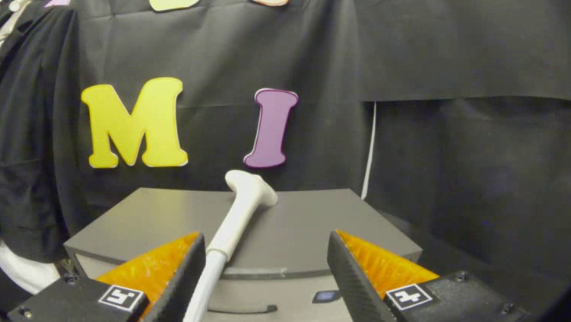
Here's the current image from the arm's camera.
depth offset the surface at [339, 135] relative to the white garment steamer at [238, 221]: 17 in
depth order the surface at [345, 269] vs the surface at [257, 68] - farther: the surface at [257, 68]
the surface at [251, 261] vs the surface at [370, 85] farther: the surface at [370, 85]
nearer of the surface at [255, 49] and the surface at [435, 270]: the surface at [435, 270]
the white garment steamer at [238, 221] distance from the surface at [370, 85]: 24 in
